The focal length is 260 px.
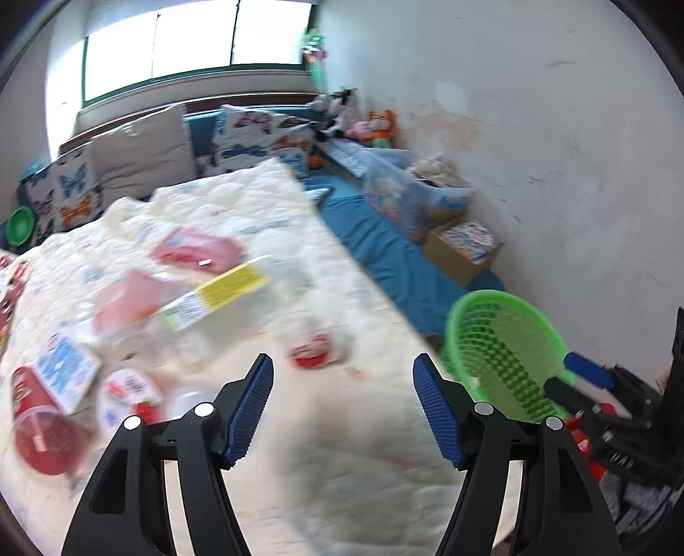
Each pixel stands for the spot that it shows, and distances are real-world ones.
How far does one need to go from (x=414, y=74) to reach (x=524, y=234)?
0.94 m

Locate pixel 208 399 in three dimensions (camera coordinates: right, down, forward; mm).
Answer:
(-94, 76, 158)

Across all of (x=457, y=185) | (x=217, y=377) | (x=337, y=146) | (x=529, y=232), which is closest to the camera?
(x=217, y=377)

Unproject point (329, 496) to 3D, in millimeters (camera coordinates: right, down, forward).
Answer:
(-9, 159, 159)

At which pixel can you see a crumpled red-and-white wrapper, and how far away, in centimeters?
(314,349), 21.1 centimeters

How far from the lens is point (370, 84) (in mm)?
1225

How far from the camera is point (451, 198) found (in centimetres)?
86.2

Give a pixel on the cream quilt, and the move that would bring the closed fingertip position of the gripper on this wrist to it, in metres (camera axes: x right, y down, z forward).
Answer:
[351, 471], offset (0.008, 0.110, 0.046)

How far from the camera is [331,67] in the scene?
1.46 metres

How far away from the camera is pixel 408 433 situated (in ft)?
0.68

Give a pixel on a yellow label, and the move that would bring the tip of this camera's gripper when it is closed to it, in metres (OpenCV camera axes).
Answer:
[214,300], offset (-0.111, -0.027, 0.081)

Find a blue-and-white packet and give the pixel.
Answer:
[64,377]

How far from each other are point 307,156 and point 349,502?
5.136 feet

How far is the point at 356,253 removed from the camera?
883mm

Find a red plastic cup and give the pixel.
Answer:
(41, 424)

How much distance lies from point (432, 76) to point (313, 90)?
1.37 m

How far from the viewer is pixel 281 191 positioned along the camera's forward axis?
0.46 metres

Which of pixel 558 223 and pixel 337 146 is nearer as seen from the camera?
pixel 558 223

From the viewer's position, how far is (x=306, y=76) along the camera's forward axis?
170.5cm

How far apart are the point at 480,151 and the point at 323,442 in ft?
3.65

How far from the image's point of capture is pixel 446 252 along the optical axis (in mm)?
839

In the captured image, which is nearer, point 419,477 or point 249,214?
point 419,477
